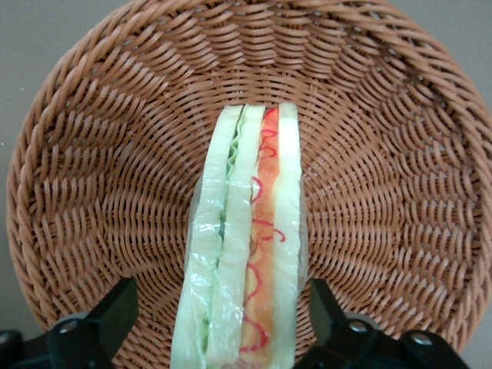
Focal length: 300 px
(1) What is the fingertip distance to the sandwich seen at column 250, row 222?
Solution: I'd put it at 4.8 centimetres.
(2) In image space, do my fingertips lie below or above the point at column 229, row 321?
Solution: In the image, the fingertips are above the point at column 229, row 321.
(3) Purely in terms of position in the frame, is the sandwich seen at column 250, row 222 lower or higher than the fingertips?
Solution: The sandwich seen at column 250, row 222 is higher in the frame.
